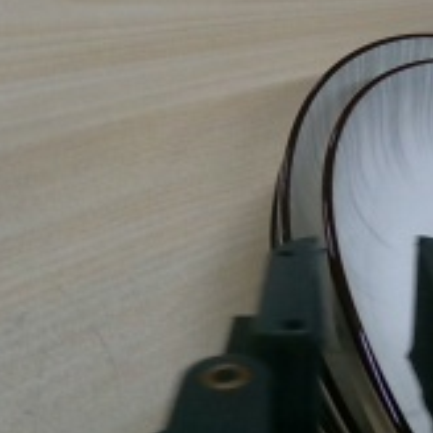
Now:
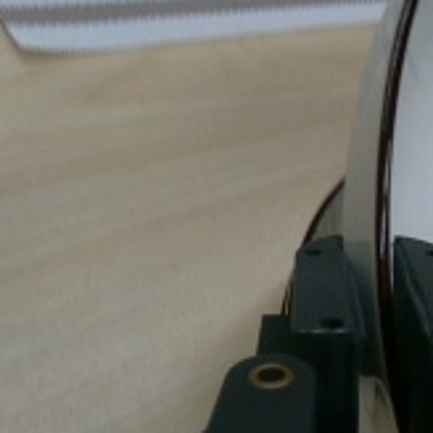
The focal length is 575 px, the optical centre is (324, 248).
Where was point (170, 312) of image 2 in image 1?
[163, 203]
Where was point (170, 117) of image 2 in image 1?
[159, 18]
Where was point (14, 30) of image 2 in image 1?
out of view
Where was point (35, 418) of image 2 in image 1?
[27, 296]
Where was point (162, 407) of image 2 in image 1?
[158, 292]
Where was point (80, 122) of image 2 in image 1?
[65, 17]
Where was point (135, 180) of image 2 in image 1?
[125, 76]
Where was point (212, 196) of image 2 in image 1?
[204, 95]
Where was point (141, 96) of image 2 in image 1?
out of view
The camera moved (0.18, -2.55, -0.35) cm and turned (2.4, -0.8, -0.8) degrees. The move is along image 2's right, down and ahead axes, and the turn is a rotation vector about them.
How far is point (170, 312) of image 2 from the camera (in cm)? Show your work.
Match in image 1: (163, 203)
Lens distortion: small
Without the rotation = (163, 203) rotated by (-2.4, 0.8, 0.8) degrees = (172, 225)
Disparity in y = 225 − 312 = -87 px
Pixels from centre = 225 − 248 = -23 px
Depth = (focal length × move down − pixels from centre × move ahead) ÷ disparity = (575 × (-2.55) − (-23) × (-0.35)) ÷ (-87) = (-1466.25 − 8.05) ÷ (-87) = -1474.3 ÷ (-87) = 16.9 cm
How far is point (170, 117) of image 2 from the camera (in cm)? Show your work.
Match in image 1: (159, 18)
Lens distortion: small
Without the rotation = (159, 18) rotated by (-2.4, 0.8, 0.8) degrees = (173, 44)
Disparity in y = 44 − 117 = -73 px
Pixels from centre = 44 − 248 = -204 px
Depth = (focal length × move down − pixels from centre × move ahead) ÷ disparity = (575 × (-2.55) − (-204) × (-0.35)) ÷ (-73) = (-1466.25 − 71.4) ÷ (-73) = -1537.65 ÷ (-73) = 21.1 cm
